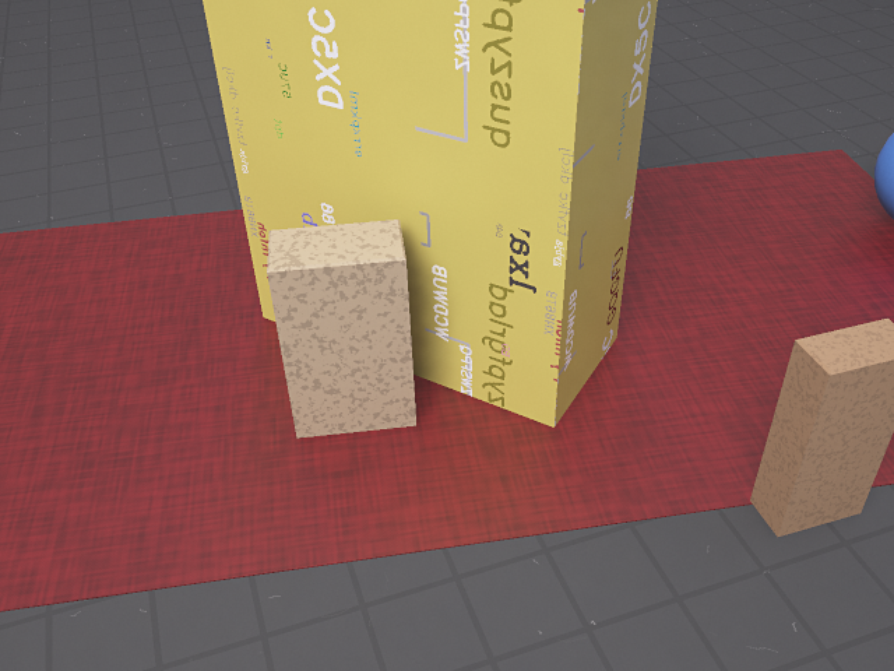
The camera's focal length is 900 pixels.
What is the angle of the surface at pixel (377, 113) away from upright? 0°
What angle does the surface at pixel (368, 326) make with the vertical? 0°
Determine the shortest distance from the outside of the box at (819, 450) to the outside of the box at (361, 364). 11.9 centimetres
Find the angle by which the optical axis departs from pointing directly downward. 51°
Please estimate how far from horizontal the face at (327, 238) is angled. 0°
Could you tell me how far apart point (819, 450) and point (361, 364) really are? 14.9 centimetres
